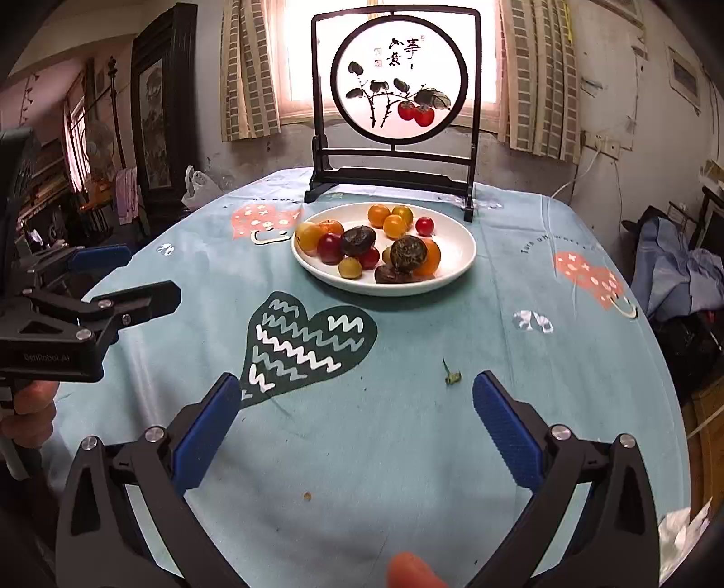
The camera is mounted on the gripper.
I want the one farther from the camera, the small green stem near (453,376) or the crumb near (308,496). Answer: The small green stem sits farther back.
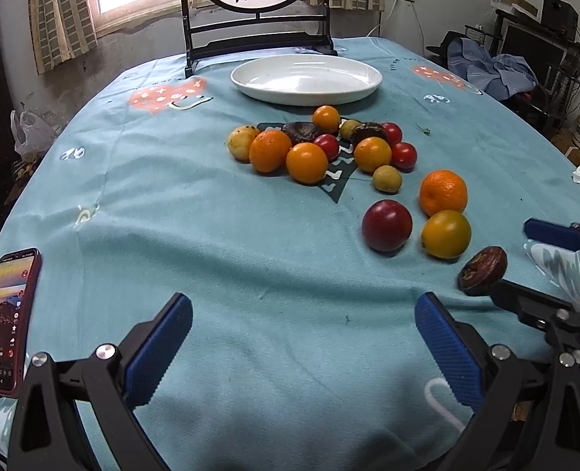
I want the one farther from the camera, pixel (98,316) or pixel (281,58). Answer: Pixel (281,58) sits farther back.
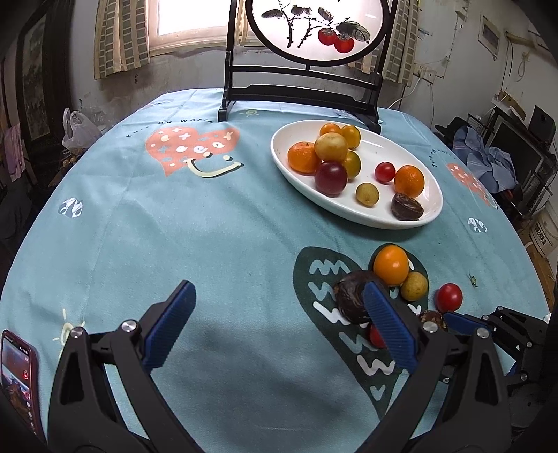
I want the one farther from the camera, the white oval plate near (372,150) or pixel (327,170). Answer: The white oval plate near (372,150) sits farther back.
